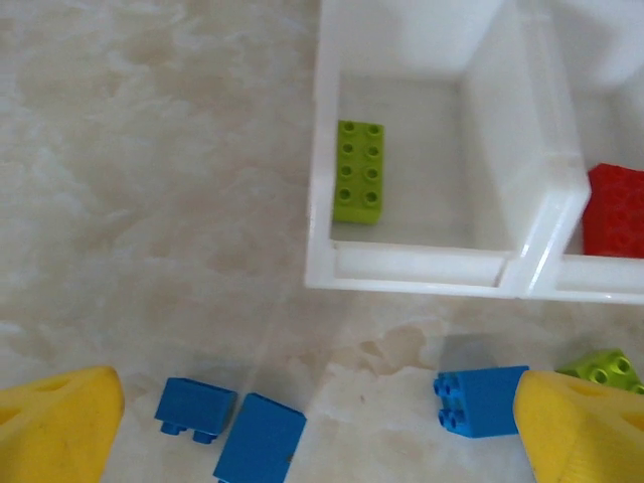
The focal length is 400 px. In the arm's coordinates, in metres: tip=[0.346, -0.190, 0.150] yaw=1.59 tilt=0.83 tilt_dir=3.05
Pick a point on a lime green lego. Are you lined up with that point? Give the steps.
Lime green lego: pixel (360, 140)
Going straight down, the gripper lands at: (288, 393)
Gap right in the picture ~ 0.040 m
Gap up in the picture ~ 0.151 m
Picture right, in the arm's axes = (cos(yaw), sin(yaw)) = (cos(1.59), sin(1.59)) = (-0.019, 1.000)
Picture up, in the arm's axes = (-sin(yaw), cos(yaw)) = (-1.000, -0.019)
Move = gap right * picture right + gap up * picture up = 0.040 * (-0.019, 1.000) + 0.151 * (-1.000, -0.019) = (-0.152, 0.037) m
Target = tip + move = (0.346, -0.190) + (-0.152, 0.037) = (0.194, -0.153) m
Distance to move = sqrt((-0.152)**2 + 0.037**2) = 0.156 m
Lined up (within 0.02 m)? 0.156 >= 0.02, so no
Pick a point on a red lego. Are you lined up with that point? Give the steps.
Red lego: pixel (614, 215)
Going straight down, the gripper lands at: (288, 393)
Gap right in the picture ~ 0.203 m
Gap up in the picture ~ 0.107 m
Picture right, in the arm's axes = (cos(yaw), sin(yaw)) = (cos(1.59), sin(1.59)) = (-0.019, 1.000)
Picture up, in the arm's axes = (-sin(yaw), cos(yaw)) = (-1.000, -0.019)
Move = gap right * picture right + gap up * picture up = 0.203 * (-0.019, 1.000) + 0.107 * (-1.000, -0.019) = (-0.111, 0.201) m
Target = tip + move = (0.346, -0.190) + (-0.111, 0.201) = (0.235, 0.011) m
Distance to move = sqrt((-0.111)**2 + 0.201**2) = 0.230 m
Lined up (within 0.02 m)? 0.230 >= 0.02, so no
